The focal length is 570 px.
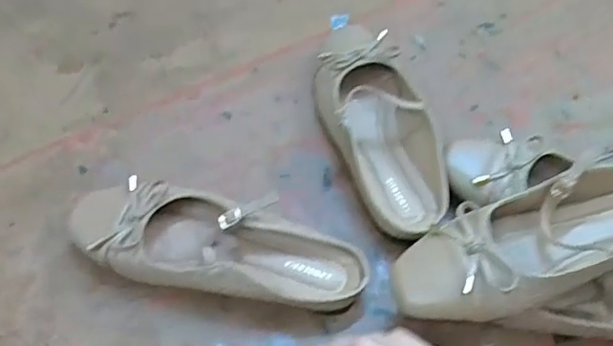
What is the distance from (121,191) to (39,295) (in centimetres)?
10.5

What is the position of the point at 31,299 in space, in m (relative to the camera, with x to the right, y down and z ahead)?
(-0.223, 0.102, 0.458)

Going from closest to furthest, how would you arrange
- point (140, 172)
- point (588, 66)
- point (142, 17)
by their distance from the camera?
1. point (140, 172)
2. point (588, 66)
3. point (142, 17)

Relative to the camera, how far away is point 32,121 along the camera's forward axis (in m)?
0.57

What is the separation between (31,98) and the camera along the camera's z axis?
1.929ft

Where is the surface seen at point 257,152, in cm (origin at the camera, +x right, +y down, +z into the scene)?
(-4.7, -2.0, 54.5)

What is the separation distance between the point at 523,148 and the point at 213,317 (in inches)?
11.73

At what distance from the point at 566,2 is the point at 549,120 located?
0.19 m

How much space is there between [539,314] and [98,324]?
337 millimetres

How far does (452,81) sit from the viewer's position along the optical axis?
1.968ft

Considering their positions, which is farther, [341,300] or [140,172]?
[140,172]

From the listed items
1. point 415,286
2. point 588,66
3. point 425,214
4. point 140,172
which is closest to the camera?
point 415,286

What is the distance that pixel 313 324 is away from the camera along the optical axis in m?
0.44

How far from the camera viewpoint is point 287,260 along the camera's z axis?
0.46 meters

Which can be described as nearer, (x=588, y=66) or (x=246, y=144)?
(x=246, y=144)

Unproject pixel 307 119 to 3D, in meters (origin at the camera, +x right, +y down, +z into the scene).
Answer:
(0.001, -0.052, 0.557)

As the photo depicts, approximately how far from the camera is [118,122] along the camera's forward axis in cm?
56.8

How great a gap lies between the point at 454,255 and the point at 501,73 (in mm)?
296

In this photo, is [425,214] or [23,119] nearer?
[425,214]

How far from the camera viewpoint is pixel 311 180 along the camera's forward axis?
20.67 inches

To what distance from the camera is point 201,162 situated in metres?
0.55

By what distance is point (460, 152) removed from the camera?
49.6 centimetres

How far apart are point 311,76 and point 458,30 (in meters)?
0.19
